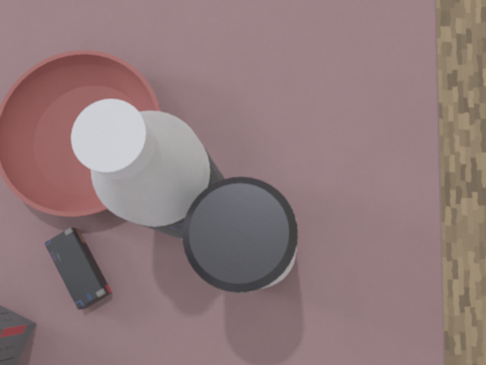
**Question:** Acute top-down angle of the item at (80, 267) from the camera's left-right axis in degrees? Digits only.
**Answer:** 60

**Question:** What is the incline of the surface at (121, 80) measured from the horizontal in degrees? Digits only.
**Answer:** 47

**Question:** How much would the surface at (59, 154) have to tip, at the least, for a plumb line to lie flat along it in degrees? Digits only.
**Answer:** 90

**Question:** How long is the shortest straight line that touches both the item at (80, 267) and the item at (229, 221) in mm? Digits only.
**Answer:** 84

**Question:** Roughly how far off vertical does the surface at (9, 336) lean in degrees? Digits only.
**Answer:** 0

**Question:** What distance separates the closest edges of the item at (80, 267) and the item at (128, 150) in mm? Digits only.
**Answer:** 55

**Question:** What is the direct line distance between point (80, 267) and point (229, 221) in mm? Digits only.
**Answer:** 172

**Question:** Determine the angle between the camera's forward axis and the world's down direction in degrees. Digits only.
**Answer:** 13

